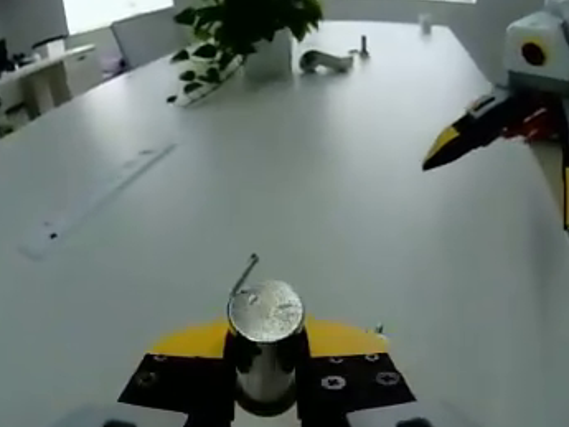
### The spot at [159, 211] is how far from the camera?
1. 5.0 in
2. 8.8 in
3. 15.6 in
3

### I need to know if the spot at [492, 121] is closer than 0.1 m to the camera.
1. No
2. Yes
1

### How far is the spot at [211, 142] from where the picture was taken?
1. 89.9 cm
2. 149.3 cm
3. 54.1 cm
3

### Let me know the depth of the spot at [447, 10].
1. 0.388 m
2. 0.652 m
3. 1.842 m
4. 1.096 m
3

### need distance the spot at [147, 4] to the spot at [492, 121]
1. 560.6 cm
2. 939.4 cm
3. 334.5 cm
3

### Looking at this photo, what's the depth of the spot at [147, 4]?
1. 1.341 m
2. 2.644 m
2

